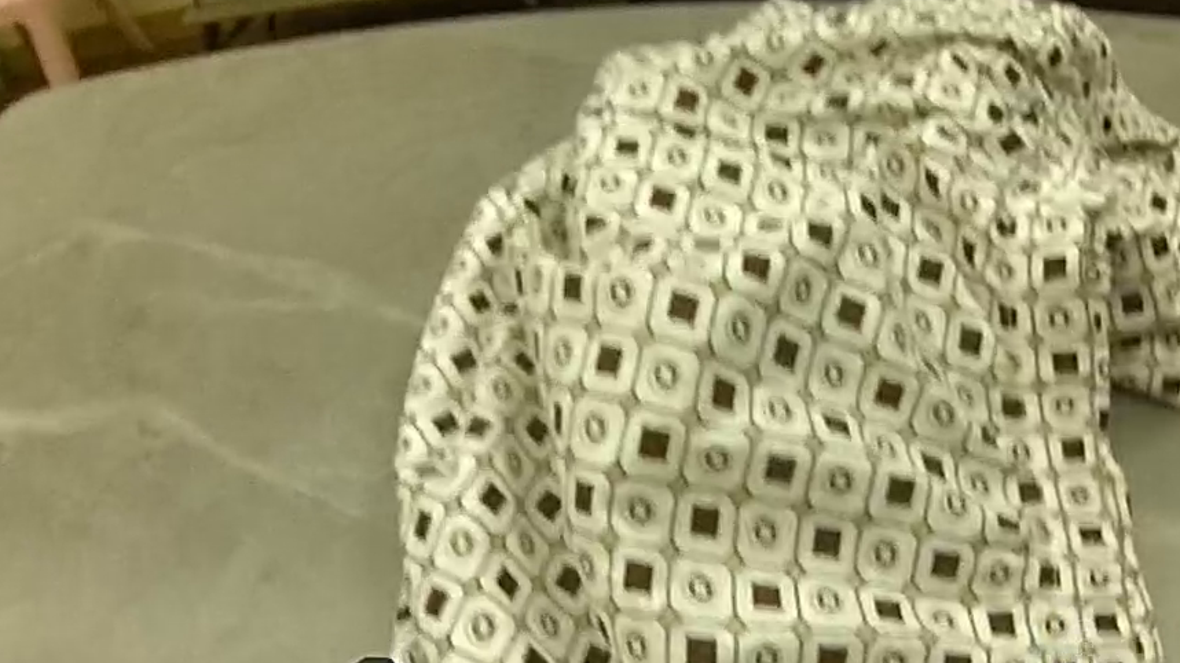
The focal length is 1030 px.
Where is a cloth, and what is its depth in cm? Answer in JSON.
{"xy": [769, 524], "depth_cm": 23.5}
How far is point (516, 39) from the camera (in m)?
0.537
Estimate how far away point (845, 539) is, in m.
0.238
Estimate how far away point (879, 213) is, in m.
0.264
